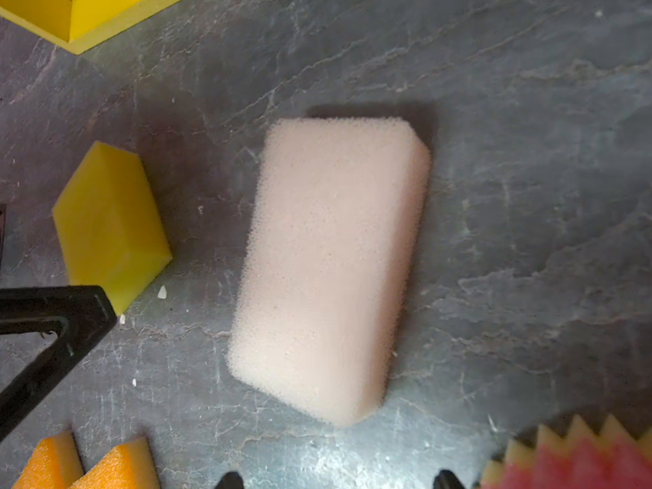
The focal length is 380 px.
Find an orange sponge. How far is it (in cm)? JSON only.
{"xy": [54, 467], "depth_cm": 27.4}
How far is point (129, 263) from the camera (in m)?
0.224
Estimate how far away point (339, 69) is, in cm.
18.4
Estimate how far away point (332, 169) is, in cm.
15.0
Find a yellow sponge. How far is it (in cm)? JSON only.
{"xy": [109, 228], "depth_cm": 22.9}
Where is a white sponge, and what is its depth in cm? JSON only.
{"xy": [343, 172], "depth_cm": 14.7}
